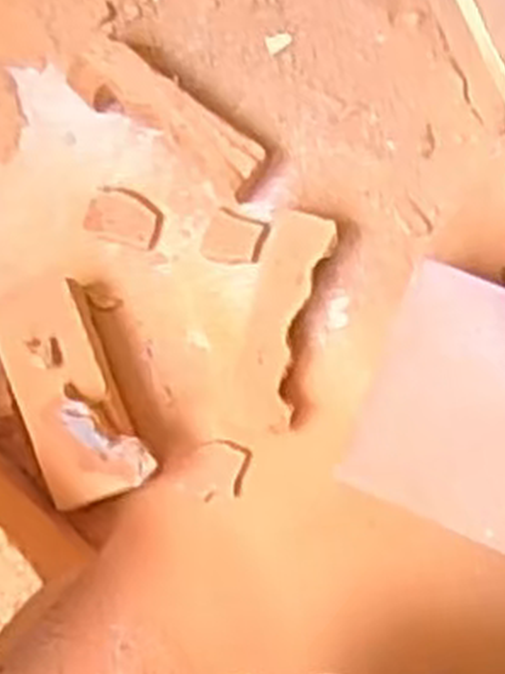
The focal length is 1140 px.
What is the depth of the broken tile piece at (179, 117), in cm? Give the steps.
Edge pixels: (77, 52), (252, 182)
Real span ≈ 6.2 cm
Span in pixels = √((252 - 77)² + (182 - 52)²) = 218 px
Depth = focal length · real span / span in pixels = 1140 · 6.2 / 218 = 32.4 cm
